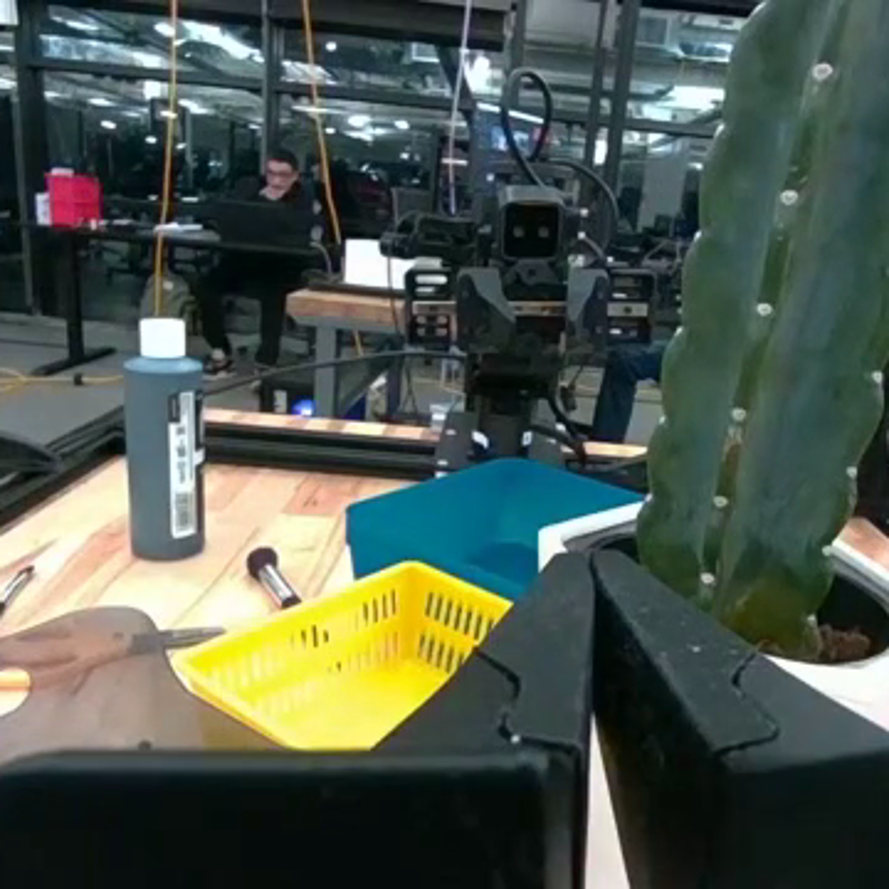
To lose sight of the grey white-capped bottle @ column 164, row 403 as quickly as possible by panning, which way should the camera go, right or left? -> right
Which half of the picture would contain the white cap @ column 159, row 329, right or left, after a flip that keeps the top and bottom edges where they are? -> right
